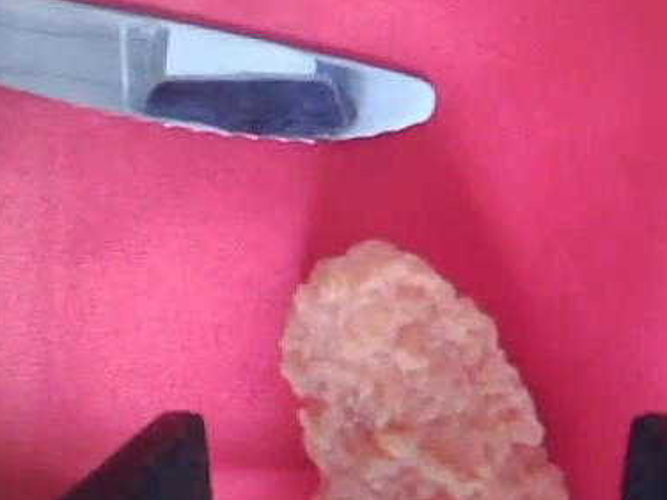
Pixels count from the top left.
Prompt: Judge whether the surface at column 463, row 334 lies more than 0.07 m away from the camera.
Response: yes

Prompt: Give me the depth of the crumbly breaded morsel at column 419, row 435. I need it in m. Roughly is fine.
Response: 0.14 m

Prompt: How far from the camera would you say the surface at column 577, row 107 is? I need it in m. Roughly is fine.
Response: 0.15 m

